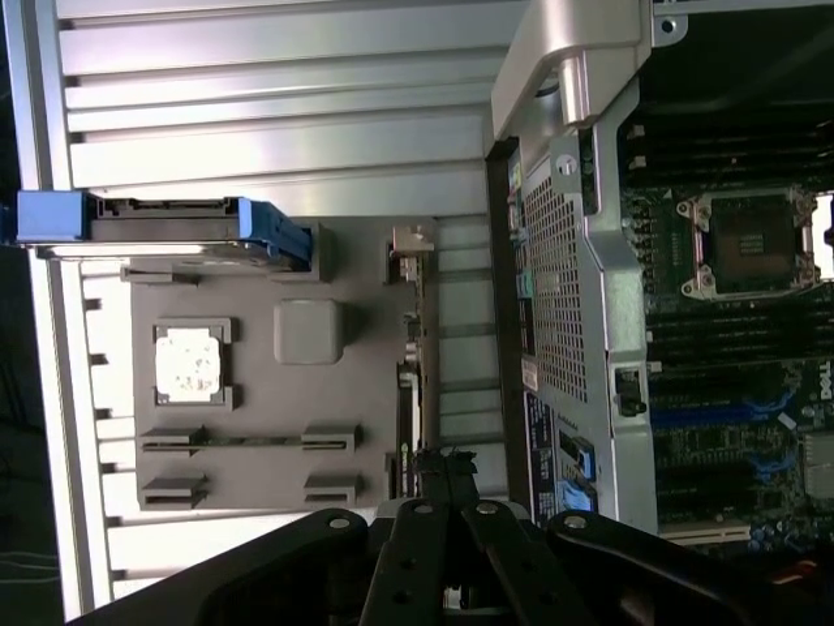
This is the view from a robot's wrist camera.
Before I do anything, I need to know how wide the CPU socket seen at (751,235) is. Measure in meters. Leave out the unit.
0.081
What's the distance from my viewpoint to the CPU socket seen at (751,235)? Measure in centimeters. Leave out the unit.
35.2
